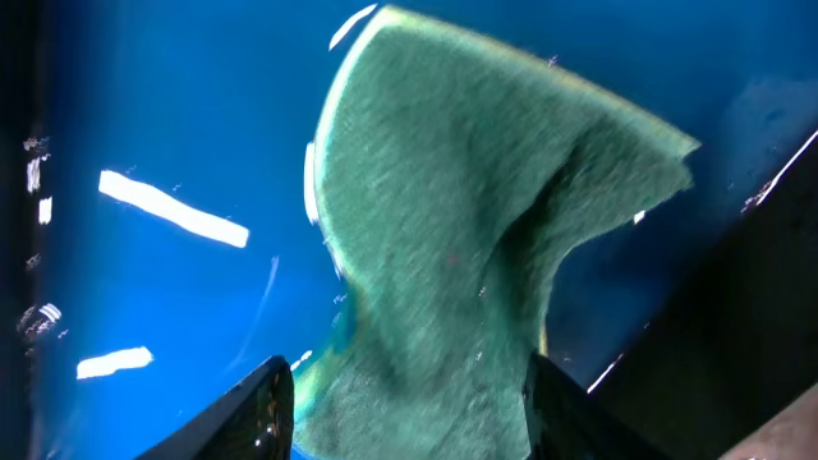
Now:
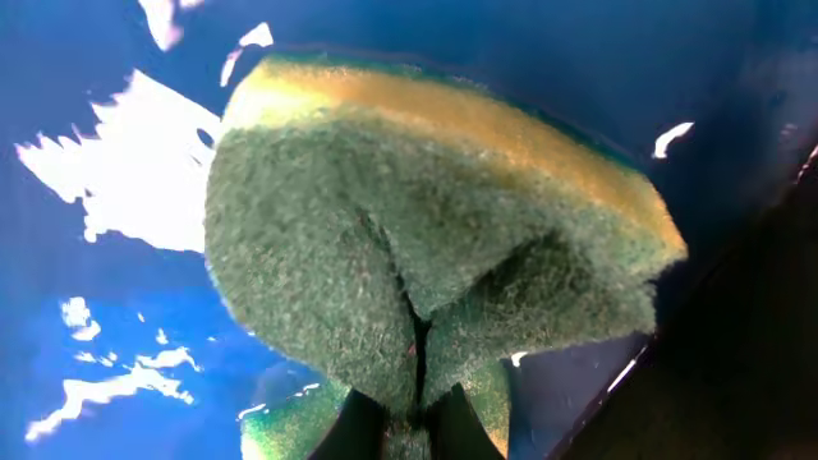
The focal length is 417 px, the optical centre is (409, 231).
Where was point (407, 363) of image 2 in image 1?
moved
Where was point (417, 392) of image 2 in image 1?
on the gripper
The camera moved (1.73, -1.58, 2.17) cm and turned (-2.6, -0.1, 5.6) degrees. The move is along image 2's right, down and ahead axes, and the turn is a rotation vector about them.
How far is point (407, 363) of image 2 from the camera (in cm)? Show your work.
Same point in image 1: it moved, so can't triangulate
Depth by eye ≈ 7.5 cm
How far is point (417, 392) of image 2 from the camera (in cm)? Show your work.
Same point in image 1: it moves with the camera, so can't triangulate
Depth by eye ≈ 7.4 cm
